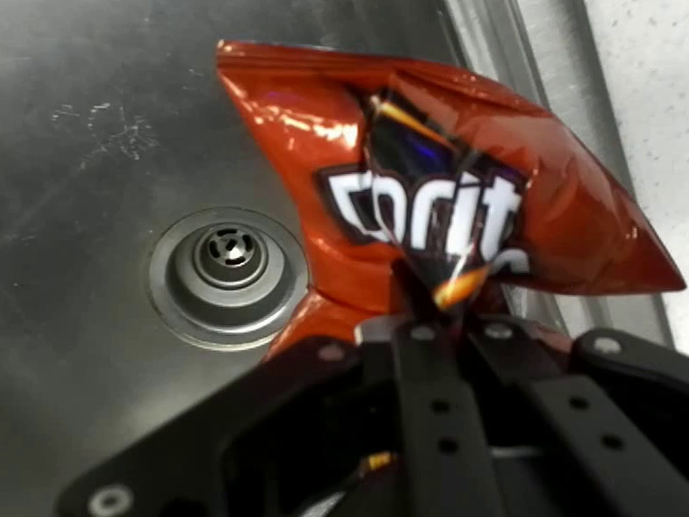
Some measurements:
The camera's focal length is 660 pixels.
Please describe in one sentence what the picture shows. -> A dark mechanical gripper holds a shiny red Doritos bag over a metal sink with a round drain.
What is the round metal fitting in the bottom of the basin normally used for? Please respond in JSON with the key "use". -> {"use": "letting water flow out of the basin"}
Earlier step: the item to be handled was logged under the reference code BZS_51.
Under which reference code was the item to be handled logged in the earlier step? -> The item was logged under the reference code BZS_51.
Looking at this photo, what's the depth of the round drain at pixel (230, 276)? No need to be exact. -> Approx. 46 cm
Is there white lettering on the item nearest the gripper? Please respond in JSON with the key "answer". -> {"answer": "yes"}
